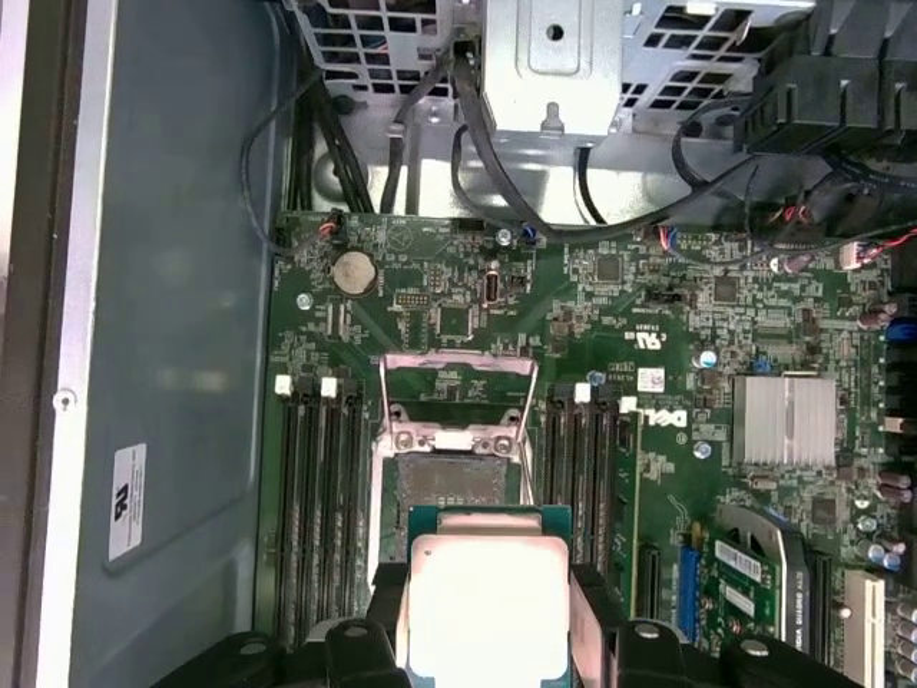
In a NumPy image array indexed as img[row, col] with row 0 at the top, is the row index of the chip at (724,285) smaller than that of the silver heatsink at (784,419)? -> yes
Would taping a card over the left half of the image leave the silver heatsink mostly uncovered? -> yes
In photo terms, if a rope tied to the silver heatsink is pulled rightwards, does the silver heatsink move toward the centre or away from the centre? -> away from the centre
If the robot turns its camera a little to the right, does the green circuit board at (616,316) move toward the middle of the view? -> yes
To bring the green circuit board at (616,316) to the middle of the view, should the image content be dragged left or right? -> left
